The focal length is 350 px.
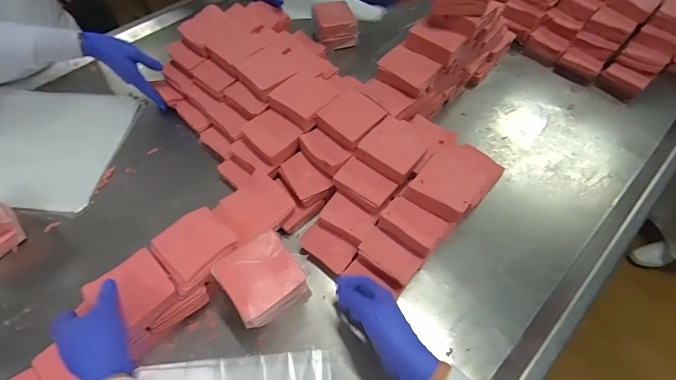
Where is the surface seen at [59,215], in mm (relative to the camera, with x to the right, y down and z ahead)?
(-505, 46, 633)

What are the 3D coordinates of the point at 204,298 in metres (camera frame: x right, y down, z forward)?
(-0.201, 0.164, 0.529)

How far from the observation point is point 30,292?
57.6cm

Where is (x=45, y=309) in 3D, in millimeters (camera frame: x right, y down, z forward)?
(-468, 191, 561)

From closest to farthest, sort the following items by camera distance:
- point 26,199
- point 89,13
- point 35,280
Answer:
point 35,280 < point 26,199 < point 89,13

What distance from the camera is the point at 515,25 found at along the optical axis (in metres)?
0.900

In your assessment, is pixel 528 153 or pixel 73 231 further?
pixel 528 153

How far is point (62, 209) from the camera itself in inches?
25.19

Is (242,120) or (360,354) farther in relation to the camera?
(242,120)

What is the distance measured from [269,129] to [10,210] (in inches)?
18.93

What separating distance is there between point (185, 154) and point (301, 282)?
410 mm

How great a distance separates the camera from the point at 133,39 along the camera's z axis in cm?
93.8

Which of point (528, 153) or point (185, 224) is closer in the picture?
point (185, 224)

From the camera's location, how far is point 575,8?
853 mm

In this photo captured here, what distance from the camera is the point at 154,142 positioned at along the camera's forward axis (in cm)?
72.9

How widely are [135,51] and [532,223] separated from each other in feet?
2.682

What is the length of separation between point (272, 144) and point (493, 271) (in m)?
0.434

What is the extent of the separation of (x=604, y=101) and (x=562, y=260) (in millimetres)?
457

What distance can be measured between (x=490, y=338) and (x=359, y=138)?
0.371m

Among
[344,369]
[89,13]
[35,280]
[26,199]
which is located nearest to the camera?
[344,369]

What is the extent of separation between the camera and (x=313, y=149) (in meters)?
0.594

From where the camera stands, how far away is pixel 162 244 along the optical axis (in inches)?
20.28

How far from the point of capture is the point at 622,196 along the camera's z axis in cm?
67.7
